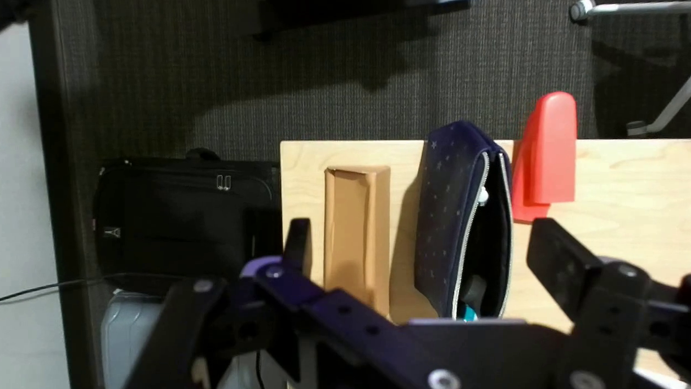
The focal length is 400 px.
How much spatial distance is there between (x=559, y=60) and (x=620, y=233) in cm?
86.3

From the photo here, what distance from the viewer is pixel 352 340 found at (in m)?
0.08

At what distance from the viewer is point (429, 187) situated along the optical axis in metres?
0.39

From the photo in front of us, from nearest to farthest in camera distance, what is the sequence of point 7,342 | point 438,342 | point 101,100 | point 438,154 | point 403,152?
point 438,342
point 438,154
point 403,152
point 7,342
point 101,100

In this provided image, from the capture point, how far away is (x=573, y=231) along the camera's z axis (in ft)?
1.42

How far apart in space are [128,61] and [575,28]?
1.26 meters

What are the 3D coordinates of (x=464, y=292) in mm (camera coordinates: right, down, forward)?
(110, 91, 371)

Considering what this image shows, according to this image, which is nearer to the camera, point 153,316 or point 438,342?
point 438,342

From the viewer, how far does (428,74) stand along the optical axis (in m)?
1.14

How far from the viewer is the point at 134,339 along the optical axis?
1.04 metres

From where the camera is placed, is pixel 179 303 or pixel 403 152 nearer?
pixel 179 303

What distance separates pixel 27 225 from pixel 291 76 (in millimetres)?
789

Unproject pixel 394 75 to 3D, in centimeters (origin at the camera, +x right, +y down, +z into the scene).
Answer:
(14.0, -33.6, 113.9)

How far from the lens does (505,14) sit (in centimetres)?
110.8

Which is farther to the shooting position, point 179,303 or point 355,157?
point 355,157

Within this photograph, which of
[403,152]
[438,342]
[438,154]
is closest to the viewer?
[438,342]

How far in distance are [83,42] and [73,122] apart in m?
0.23

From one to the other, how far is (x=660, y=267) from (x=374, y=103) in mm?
833

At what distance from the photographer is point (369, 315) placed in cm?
9.0

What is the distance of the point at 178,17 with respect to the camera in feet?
3.73

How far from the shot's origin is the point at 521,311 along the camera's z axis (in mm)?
449

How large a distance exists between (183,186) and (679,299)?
3.249 ft

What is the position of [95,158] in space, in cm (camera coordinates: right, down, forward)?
(-73.5, -10.7, 119.1)
